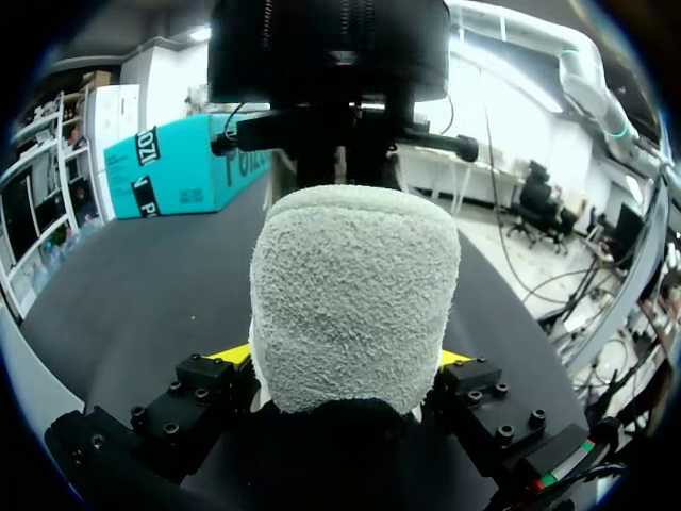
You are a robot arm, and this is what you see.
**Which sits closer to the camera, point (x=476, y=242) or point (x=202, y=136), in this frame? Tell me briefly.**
Point (x=202, y=136), I think.

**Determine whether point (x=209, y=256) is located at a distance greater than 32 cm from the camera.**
No

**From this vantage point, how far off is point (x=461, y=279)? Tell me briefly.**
About 22.3 cm from the camera.

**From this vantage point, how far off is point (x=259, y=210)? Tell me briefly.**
Depth: 32.7 cm.

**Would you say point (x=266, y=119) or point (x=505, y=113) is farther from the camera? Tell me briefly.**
Point (x=505, y=113), I'd say.

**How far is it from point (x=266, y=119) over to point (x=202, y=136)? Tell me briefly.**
I'd say 24.0 cm.

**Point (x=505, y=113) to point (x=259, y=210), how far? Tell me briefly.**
roughly 425.2 cm

